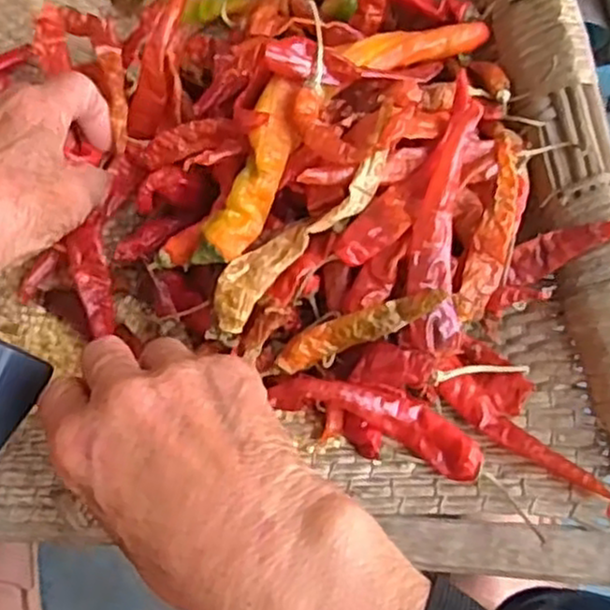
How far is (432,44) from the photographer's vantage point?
14.76 inches

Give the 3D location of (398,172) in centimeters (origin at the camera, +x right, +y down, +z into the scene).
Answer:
(4.3, -6.1, 34.0)

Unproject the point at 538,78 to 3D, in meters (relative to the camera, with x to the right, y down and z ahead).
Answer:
(0.113, -0.110, 0.359)

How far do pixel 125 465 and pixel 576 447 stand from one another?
207 mm

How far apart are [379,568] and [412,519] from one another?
0.108m

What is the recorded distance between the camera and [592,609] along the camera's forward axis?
0.322 meters

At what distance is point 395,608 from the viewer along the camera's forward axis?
22.5 centimetres

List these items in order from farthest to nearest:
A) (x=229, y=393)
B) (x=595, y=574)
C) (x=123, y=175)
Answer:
(x=123, y=175), (x=595, y=574), (x=229, y=393)

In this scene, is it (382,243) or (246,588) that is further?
(382,243)

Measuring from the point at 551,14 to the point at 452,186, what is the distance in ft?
0.372

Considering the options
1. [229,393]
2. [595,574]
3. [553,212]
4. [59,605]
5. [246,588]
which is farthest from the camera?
[59,605]

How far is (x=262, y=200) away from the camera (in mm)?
332

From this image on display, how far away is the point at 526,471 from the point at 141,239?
0.217 m

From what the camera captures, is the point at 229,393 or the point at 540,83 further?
the point at 540,83

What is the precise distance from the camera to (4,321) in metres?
0.394

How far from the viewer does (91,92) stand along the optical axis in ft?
1.203

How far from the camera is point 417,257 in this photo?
0.322 meters

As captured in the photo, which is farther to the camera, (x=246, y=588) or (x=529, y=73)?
(x=529, y=73)

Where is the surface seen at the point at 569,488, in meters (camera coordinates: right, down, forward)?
(0.119, 0.083, 0.330)

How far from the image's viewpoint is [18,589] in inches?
26.38

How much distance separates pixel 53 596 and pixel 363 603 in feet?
1.882

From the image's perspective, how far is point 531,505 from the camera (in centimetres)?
33.0

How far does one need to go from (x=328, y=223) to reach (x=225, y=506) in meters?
0.143
